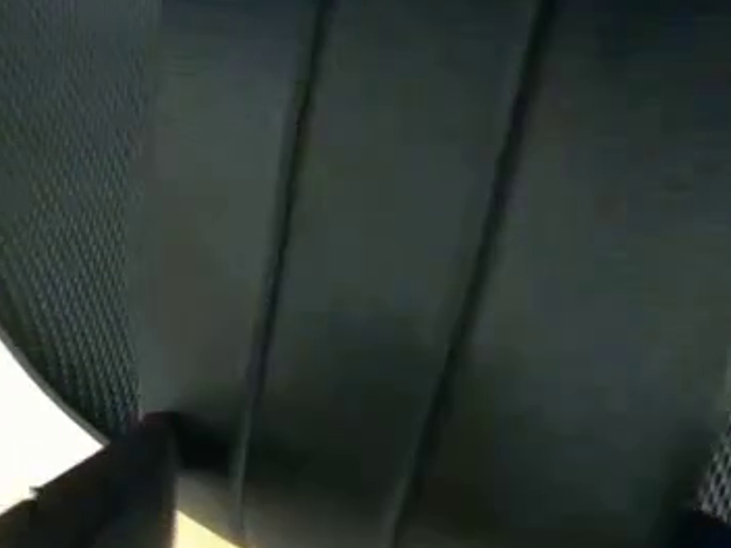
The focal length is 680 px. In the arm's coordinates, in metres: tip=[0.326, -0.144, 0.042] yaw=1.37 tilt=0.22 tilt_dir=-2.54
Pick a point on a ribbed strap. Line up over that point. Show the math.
Ribbed strap: at (430, 258)
Going straight down, the gripper lands at: (329, 443)
Offset right in the picture ~ 0.013 m
Offset up in the picture ~ 0.032 m
Picture right, in the arm's axes = (cos(yaw), sin(yaw)) = (cos(1.37), sin(1.37)) = (0.199, 0.980)
Picture up, in the arm's axes = (-sin(yaw), cos(yaw)) = (-0.980, 0.199)
Move = offset right * picture right + offset up * picture up = 0.013 * (0.199, 0.980) + 0.032 * (-0.980, 0.199) = (-0.029, 0.019) m
Target = tip + move = (0.326, -0.144) + (-0.029, 0.019) = (0.297, -0.125) m
Distance to move = sqrt((-0.029)**2 + 0.019**2) = 0.035 m
Lined up before the move (within 0.02 m)? 0.035 >= 0.02, so no
